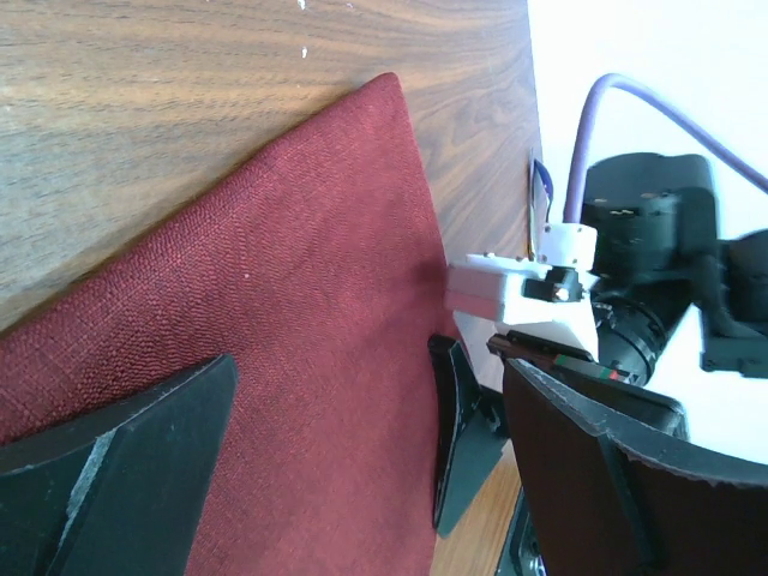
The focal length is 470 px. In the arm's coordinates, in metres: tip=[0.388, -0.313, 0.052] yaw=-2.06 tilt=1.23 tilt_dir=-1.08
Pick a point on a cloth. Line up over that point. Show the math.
Cloth: pixel (303, 269)
Where the gripper would land: (273, 362)
Offset right in the image ≈ 0.013 m
Offset up in the image ≈ 0.034 m
Image right, in the arm's axes = (cos(yaw), sin(yaw)) = (cos(-2.06), sin(-2.06)) = (-0.470, -0.883)
Image up, in the arm's axes = (-sin(yaw), cos(yaw)) = (0.883, -0.470)
Move = offset right · image right + offset up · image up = 0.013 · (-0.470, -0.883) + 0.034 · (0.883, -0.470) = (0.024, -0.027) m
New position = tip + move = (0.388, -0.313) + (0.024, -0.027) = (0.412, -0.340) m
Distance to move = √(0.024² + (-0.027)²) = 0.036 m
Lined up already (within 0.02 m)? 0.036 ≥ 0.02, so no
